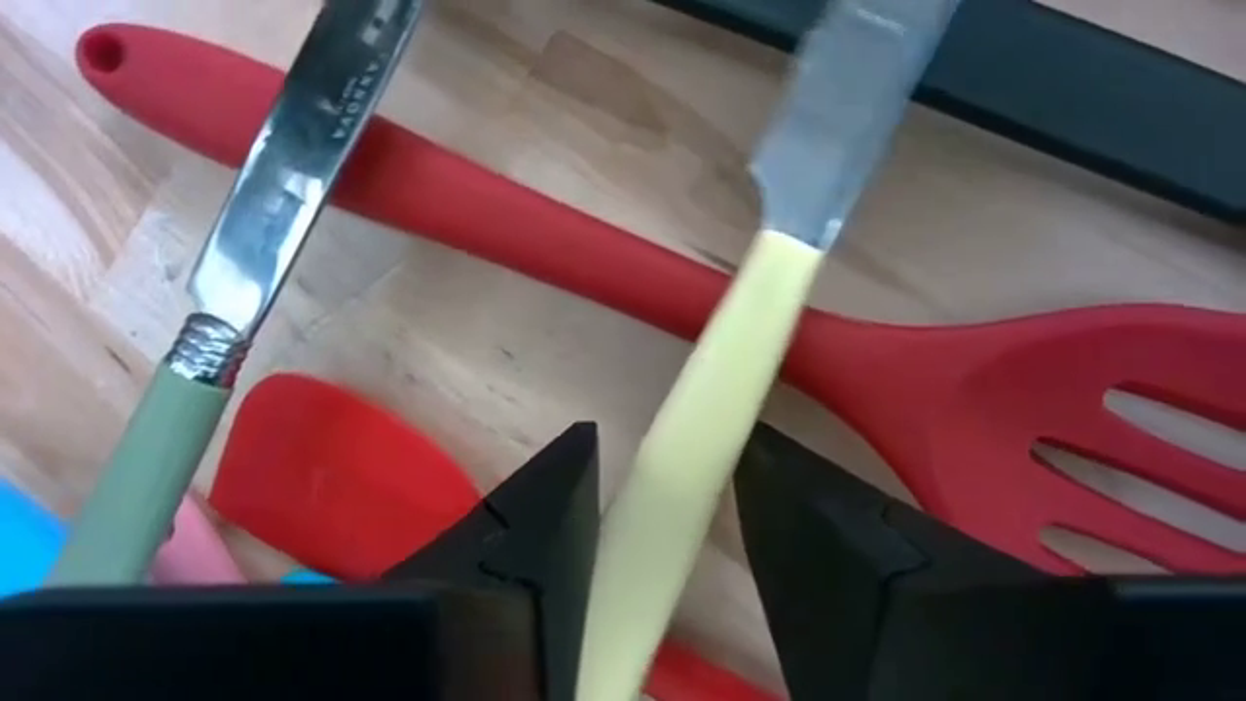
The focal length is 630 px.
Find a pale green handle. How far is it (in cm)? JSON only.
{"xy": [123, 522], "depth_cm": 10.5}
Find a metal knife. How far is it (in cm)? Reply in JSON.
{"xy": [343, 67], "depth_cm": 10.3}
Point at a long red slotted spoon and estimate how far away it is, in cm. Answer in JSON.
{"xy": [954, 392], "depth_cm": 9.5}
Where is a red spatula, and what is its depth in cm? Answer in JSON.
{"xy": [335, 485], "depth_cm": 12.7}
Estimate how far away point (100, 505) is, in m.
0.11
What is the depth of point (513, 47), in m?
0.13
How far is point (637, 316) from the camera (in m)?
0.11
